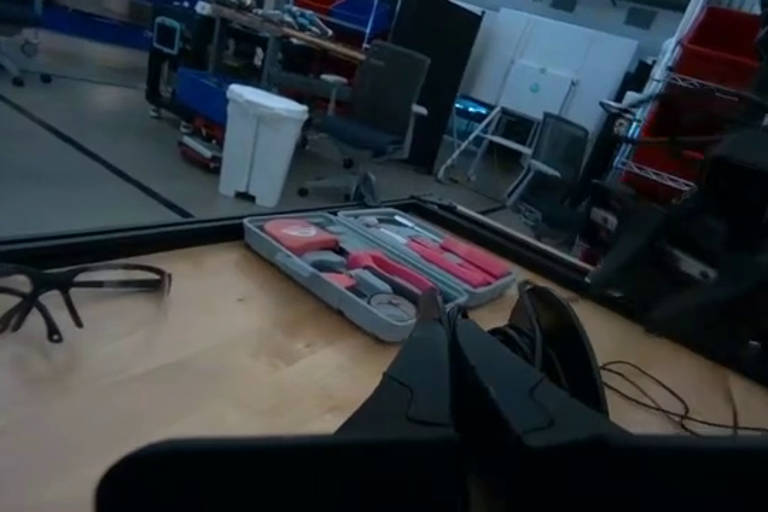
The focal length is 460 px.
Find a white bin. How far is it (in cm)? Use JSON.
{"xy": [268, 118], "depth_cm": 249.4}
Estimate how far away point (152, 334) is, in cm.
28.9
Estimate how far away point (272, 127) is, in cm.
251.8
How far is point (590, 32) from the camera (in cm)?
404.7
